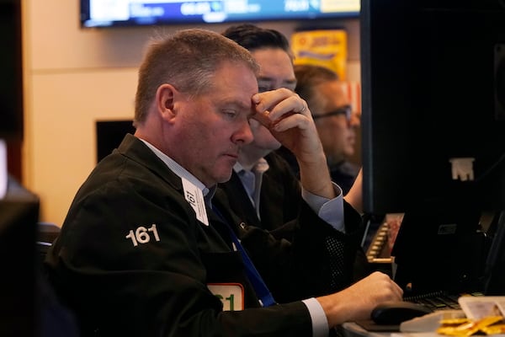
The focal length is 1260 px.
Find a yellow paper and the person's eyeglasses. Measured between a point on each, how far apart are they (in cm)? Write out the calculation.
Yellow paper: at (321, 49), depth ≈ 443.1 cm
Person's eyeglasses: at (337, 112), depth ≈ 395.0 cm
Offset in the image plane ≈ 24.4 cm
Depth offset = 443.1 − 395.0 = 48.1 cm
Straight-line distance = √(offset in the image plane² + depth offset²) = √(24.4² + 48.1²) = 53.9 cm
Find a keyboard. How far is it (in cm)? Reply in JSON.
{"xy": [438, 300], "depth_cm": 245.7}
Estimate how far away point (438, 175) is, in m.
2.217
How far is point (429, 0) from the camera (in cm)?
220.9
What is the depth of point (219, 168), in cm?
256.5
